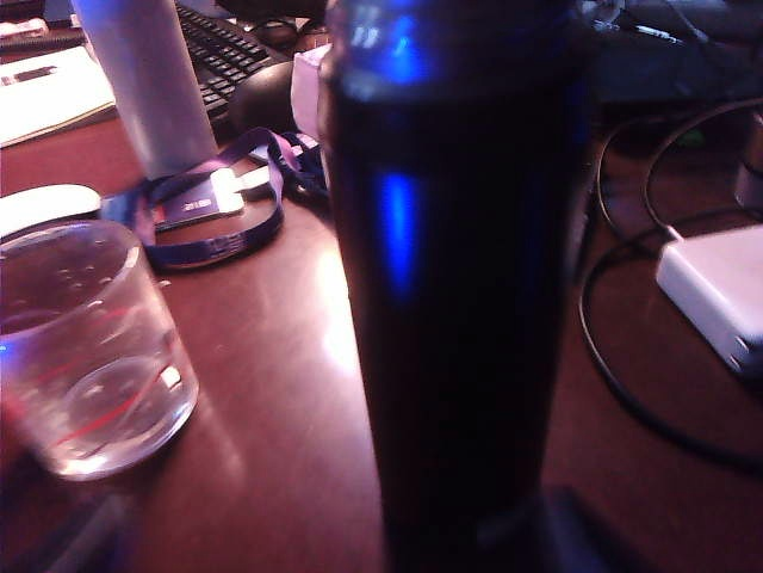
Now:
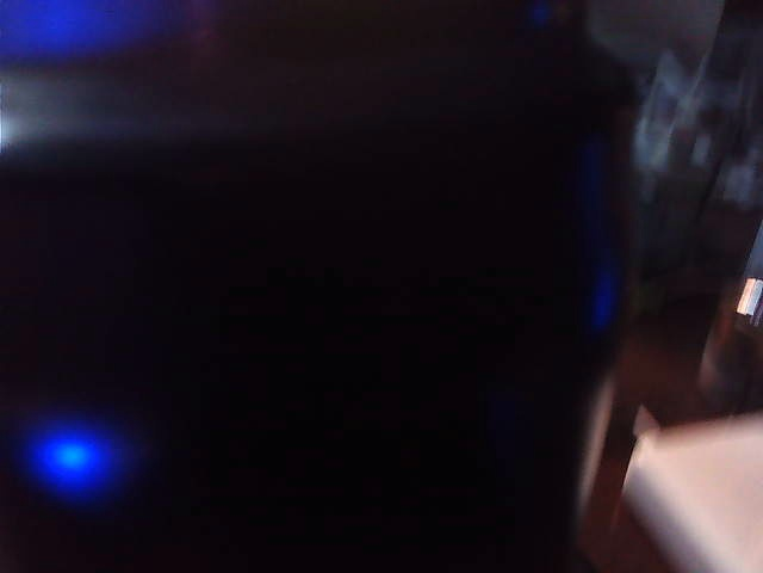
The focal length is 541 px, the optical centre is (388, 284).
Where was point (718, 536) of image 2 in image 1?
[728, 303]
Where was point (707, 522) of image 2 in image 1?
[720, 294]
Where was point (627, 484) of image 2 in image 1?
[657, 279]
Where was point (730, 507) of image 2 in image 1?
[741, 284]
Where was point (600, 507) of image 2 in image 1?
[632, 298]
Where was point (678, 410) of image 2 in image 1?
[709, 225]
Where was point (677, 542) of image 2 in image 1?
[695, 315]
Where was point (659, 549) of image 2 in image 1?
[681, 324]
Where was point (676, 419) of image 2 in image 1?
[706, 232]
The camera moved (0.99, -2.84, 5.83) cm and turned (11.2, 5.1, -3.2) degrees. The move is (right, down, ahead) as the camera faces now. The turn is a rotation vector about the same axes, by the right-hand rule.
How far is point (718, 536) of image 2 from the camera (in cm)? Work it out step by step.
In image 1: (728, 303)
Lens distortion: small
With the camera's turn undone = (728, 303) rotated by (-11.2, -5.1, 3.2) degrees = (668, 425)
Shift in y = 425 - 536 = -111 px
Pixels from centre = 425 - 284 = 141 px
Depth = (focal length * move down - pixels from centre * move ahead) / shift = (541 * (-2.84) - 141 * 5.83) / (-111) = (-1536.44 - 822.03) / (-111) = -2358.47 / (-111) = 21.2 cm
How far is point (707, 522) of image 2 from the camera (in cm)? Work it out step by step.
In image 1: (720, 294)
Lens distortion: small
With the camera's turn undone = (720, 294) rotated by (-11.2, -5.1, 3.2) degrees = (660, 415)
Shift in y = 415 - 522 = -107 px
Pixels from centre = 415 - 284 = 131 px
Depth = (focal length * move down - pixels from centre * move ahead) / shift = (541 * (-2.84) - 131 * 5.83) / (-107) = (-1536.44 - 763.73) / (-107) = -2300.17 / (-107) = 21.5 cm
